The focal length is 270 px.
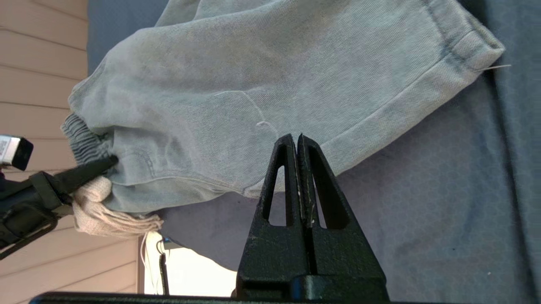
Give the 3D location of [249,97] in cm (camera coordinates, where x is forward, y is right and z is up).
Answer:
(25.7, -2.1, 5.3)

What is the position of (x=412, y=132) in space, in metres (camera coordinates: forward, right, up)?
(0.215, 0.112, 0.016)

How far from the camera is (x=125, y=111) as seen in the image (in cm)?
34.1

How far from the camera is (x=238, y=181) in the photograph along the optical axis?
0.254 metres

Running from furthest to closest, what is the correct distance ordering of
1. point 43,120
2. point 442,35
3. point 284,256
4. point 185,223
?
1. point 43,120
2. point 185,223
3. point 442,35
4. point 284,256

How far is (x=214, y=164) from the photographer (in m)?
0.276

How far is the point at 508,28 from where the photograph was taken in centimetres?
16.9

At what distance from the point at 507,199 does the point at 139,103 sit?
34.7cm

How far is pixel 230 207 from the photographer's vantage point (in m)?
0.336

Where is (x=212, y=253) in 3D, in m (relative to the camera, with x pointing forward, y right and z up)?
(0.376, -0.082, -0.141)

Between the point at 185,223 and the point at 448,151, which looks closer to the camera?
the point at 448,151

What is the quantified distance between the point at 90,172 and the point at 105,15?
0.941ft

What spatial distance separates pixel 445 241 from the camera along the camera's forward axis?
8.20 inches

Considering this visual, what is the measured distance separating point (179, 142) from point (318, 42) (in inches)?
7.16

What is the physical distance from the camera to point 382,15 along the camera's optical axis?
0.205 meters

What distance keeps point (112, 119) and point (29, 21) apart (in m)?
0.924

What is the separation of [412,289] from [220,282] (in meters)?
1.159

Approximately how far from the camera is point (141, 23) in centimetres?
39.8

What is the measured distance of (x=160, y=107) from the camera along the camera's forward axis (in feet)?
0.942

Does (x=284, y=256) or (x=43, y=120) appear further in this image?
(x=43, y=120)

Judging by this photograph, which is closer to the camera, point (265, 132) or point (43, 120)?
point (265, 132)

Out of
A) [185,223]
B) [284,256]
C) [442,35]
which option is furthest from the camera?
[185,223]

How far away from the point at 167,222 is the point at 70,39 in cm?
101.7
